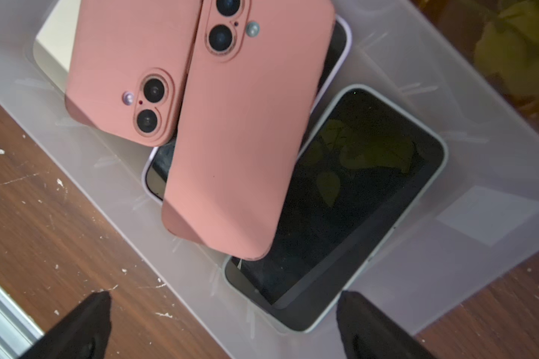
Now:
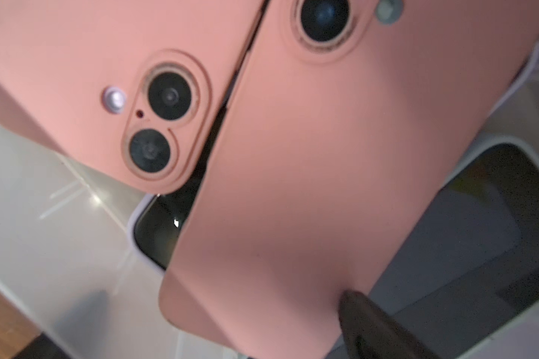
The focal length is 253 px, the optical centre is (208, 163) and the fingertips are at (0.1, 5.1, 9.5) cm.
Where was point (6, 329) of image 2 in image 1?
[79, 234]
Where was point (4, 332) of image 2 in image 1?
[78, 237]
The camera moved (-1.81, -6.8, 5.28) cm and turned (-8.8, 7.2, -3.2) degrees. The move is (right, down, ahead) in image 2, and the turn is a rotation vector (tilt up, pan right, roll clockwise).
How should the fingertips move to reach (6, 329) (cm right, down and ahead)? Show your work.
Match in image 1: (79, 234)
Lens distortion: small
With the camera's turn undone = (79, 234) rotated by (8.8, -7.2, 3.2) degrees = (38, 189)
Shift in y = 189 − 329 = -140 px
Pixels from centre = 189 − 163 = 26 px
Depth = (focal length × move down − pixels from centre × move ahead) ÷ shift = (253 × (-6.8) − 26 × 5.28) ÷ (-140) = (-1720.4 − 137.28) ÷ (-140) = -1857.68 ÷ (-140) = 13.3 cm
Right of the camera ≈ -10.7 cm
Down from the camera ≈ 8.1 cm
Offset = (right, down, depth) − fingertips = (-10.7, 8.1, 13.3) − (0.1, 5.1, 9.5) = (-10.8, 3.0, 3.8) cm
Between the fingers? no
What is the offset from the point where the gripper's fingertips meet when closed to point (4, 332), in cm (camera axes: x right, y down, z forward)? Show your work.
Match in image 1: (78, 237)
Lens distortion: small
With the camera's turn undone = (78, 237) rotated by (8.8, -7.2, 3.2) degrees = (37, 192)
Shift in y = 192 − 332 = -140 px
Pixels from centre = 192 − 163 = 29 px
Depth = (focal length × move down − pixels from centre × move ahead) ÷ shift = (253 × (-6.8) − 29 × 5.28) ÷ (-140) = (-1720.4 − 153.12) ÷ (-140) = -1873.52 ÷ (-140) = 13.4 cm
Right of the camera ≈ -10.9 cm
Down from the camera ≈ 8.4 cm
Offset = (right, down, depth) − fingertips = (-10.9, 8.4, 13.4) − (0.1, 5.1, 9.5) = (-11.0, 3.3, 3.9) cm
Between the fingers? no
